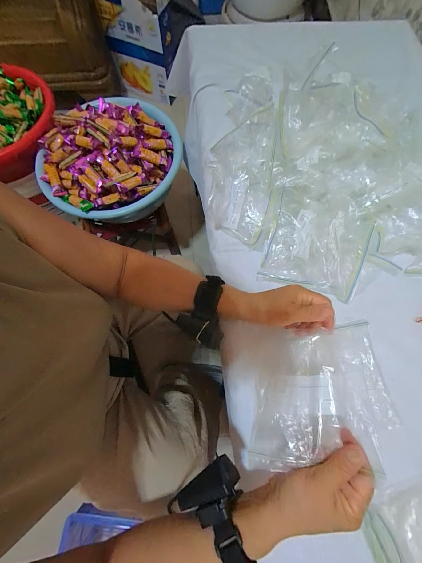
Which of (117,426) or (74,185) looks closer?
(117,426)

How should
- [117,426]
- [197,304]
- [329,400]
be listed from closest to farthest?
[329,400] → [197,304] → [117,426]

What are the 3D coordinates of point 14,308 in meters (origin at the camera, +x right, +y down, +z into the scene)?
(-0.169, 0.023, 0.204)

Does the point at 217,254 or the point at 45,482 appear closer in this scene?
the point at 45,482

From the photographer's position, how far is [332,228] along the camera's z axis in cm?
36.6

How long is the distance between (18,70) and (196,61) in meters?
0.48

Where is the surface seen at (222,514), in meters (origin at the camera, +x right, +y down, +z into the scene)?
(0.012, 0.237, 0.242)

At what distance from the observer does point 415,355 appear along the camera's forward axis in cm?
36.9

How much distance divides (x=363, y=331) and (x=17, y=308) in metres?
0.44

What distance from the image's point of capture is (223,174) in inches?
16.38

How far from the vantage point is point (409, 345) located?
0.37m

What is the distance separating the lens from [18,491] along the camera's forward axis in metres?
0.19

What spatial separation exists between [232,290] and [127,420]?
291 millimetres

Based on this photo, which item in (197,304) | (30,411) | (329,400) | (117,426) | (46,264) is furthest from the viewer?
(117,426)

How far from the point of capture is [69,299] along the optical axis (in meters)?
0.27

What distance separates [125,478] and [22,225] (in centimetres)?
36.4

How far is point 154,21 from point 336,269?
1099mm

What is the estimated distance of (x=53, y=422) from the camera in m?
0.23

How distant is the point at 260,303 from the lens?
317 mm

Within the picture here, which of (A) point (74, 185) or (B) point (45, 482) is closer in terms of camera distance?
(B) point (45, 482)

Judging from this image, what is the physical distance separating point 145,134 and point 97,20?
2.550 ft

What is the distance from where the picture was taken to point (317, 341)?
0.36 m

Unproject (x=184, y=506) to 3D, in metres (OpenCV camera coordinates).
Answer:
(-0.030, 0.250, 0.263)
